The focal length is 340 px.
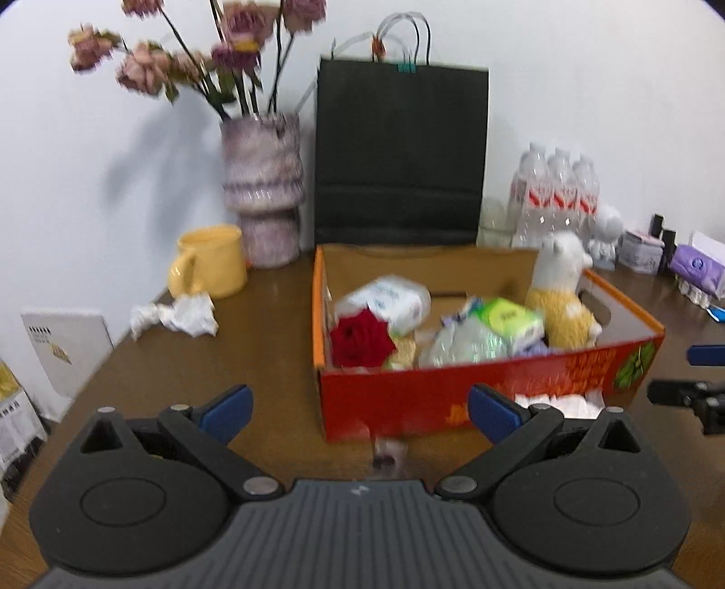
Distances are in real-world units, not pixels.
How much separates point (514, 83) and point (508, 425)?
2.142ft

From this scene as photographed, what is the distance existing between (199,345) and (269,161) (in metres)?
0.279

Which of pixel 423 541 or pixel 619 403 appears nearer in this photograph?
pixel 423 541

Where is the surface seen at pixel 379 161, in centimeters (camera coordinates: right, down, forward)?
(2.8, -20.9, 46.6)

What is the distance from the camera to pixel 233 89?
1.313ft

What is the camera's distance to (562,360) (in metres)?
0.217

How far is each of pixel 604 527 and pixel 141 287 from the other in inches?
33.01

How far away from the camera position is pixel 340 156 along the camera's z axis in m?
0.459

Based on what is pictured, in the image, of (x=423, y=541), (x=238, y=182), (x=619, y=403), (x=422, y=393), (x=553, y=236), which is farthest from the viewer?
(x=238, y=182)

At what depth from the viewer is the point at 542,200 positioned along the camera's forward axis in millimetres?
550

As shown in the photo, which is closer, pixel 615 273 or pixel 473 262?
pixel 473 262

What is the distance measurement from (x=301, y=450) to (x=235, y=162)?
40.8cm

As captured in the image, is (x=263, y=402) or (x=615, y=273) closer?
(x=263, y=402)

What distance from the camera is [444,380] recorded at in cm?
20.8

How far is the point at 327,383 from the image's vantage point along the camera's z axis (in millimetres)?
200

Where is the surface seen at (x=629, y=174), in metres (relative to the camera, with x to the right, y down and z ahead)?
(0.636, -0.305, 0.567)

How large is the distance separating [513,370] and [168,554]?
8.77 inches

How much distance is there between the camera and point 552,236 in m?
0.328

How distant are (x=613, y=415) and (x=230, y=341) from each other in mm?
350

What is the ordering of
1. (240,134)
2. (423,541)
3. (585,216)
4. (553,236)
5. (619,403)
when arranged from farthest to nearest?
(585,216) > (240,134) > (553,236) > (619,403) > (423,541)

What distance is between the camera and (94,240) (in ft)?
1.977

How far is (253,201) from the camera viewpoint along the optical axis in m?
0.468

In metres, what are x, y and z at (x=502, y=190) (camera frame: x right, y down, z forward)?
(0.280, -0.224, 0.601)
